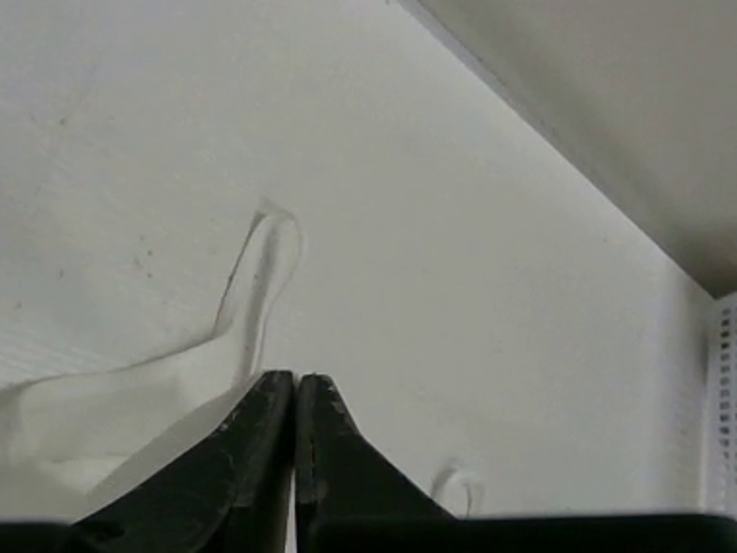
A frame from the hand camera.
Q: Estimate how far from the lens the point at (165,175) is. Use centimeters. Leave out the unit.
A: 30.8
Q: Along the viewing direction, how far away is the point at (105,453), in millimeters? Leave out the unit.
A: 269
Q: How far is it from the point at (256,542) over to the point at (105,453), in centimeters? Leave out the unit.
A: 19.5
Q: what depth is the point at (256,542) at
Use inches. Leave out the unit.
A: 3.7
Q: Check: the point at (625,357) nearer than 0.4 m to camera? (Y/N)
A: N
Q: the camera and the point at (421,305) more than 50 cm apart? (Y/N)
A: N
